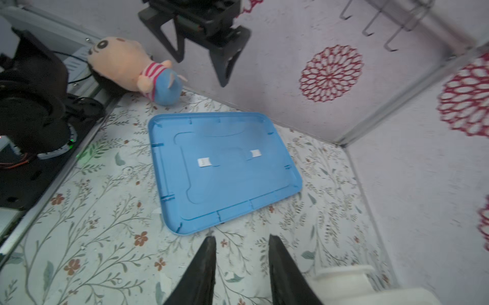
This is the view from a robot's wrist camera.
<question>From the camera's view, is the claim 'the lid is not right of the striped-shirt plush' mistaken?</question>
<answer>yes</answer>
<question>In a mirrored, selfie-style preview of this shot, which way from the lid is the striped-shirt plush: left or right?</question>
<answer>right</answer>
